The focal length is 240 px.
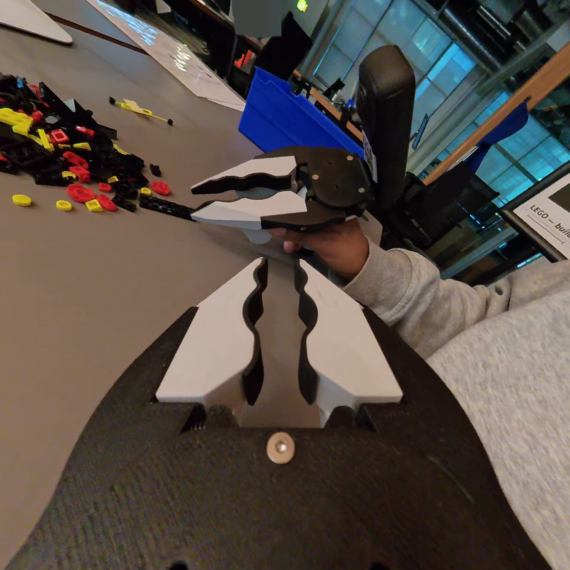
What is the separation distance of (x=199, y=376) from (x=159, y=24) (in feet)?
17.52

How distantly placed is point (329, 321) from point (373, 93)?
5.56 inches

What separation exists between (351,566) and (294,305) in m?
0.21

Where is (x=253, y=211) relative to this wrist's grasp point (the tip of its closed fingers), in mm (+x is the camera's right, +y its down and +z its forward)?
(-27, -48, 50)

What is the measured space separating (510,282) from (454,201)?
7.314 feet

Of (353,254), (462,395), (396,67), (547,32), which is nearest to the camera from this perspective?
(396,67)

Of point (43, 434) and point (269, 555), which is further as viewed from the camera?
point (43, 434)

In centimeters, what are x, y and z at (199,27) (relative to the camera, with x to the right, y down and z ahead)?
(-67.6, -203.0, 188.7)

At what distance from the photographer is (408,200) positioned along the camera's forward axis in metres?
2.31

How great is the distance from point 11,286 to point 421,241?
242.0 cm

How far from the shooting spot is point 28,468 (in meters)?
0.09

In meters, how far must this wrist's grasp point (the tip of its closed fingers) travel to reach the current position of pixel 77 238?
0.14

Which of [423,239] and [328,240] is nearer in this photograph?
[328,240]

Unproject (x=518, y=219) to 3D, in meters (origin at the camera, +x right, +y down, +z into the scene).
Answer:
(0.601, -0.169, 0.616)

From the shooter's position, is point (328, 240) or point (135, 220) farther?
point (328, 240)

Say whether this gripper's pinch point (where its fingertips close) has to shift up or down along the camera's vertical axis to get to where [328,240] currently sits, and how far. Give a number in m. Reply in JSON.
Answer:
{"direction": "up", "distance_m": 0.033}

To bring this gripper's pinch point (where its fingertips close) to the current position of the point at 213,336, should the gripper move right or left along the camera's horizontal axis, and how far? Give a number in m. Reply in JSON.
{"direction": "left", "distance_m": 0.024}

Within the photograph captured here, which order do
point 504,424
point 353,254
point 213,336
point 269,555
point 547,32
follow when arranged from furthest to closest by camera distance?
point 547,32, point 353,254, point 504,424, point 213,336, point 269,555

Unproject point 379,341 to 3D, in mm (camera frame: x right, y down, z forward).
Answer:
(32, 19, 81)

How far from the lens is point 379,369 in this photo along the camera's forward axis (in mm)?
71

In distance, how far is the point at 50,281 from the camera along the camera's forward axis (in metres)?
0.14

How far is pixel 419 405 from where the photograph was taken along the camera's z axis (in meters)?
0.06

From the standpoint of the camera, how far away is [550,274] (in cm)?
26.8

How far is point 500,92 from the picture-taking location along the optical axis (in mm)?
4371

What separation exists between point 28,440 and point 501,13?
236.93 inches

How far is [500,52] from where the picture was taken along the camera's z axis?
418.0 cm

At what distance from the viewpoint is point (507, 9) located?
331.9 centimetres
